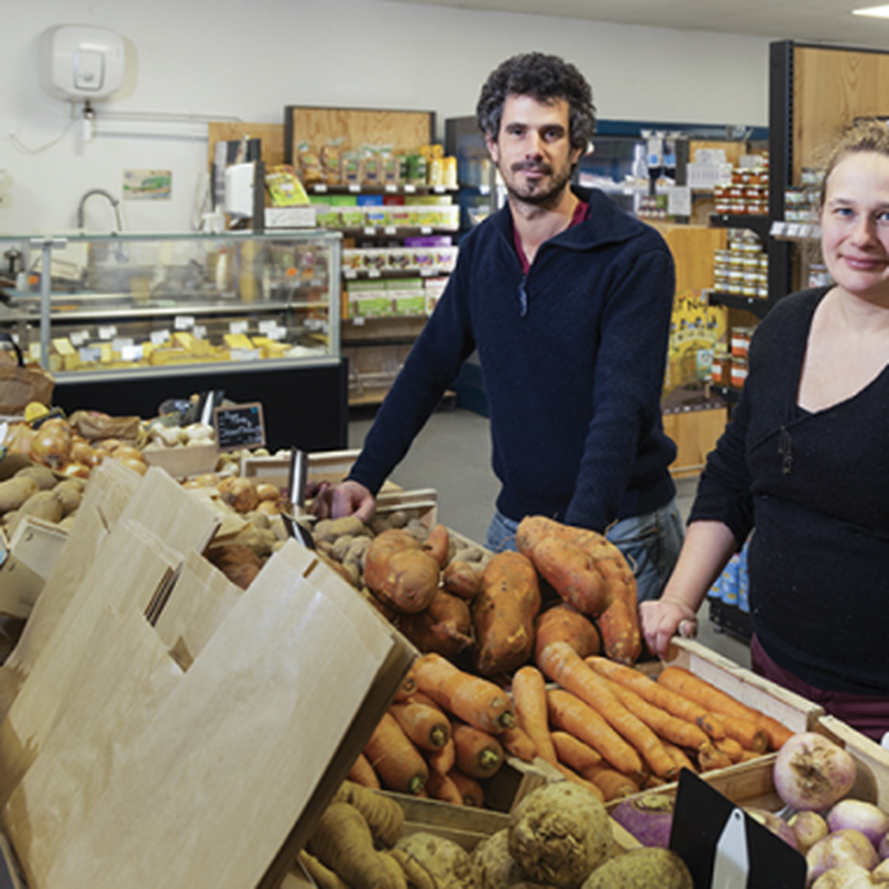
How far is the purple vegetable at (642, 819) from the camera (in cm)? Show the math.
Opposite edges: (610, 813), (673, 813)
True span ≈ 7.1 cm
Span in the image = 673 - 610 = 63 px
Focal length ≈ 1140 px
Depth = focal length × true span / span in the image = 1140 × 7.1 / 63 = 128.5 cm
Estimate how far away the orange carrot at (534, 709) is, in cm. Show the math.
Opposite edges: (525, 666), (540, 757)
True span ≈ 12.5 cm
Span in the image = √((540 - 525)² + (757 - 666)²) = 92 px
Depth = focal length × true span / span in the image = 1140 × 12.5 / 92 = 154.9 cm
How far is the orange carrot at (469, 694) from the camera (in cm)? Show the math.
Opposite edges: (411, 669), (515, 722)
True span ≈ 14.9 cm
Span in the image = √((515 - 411)² + (722 - 669)²) = 117 px
Depth = focal length × true span / span in the image = 1140 × 14.9 / 117 = 145.2 cm
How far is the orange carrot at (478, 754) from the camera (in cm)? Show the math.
Opposite edges: (478, 729), (478, 779)
True span ≈ 6.3 cm
Span in the image = 779 - 729 = 50 px
Depth = focal length × true span / span in the image = 1140 × 6.3 / 50 = 143.6 cm
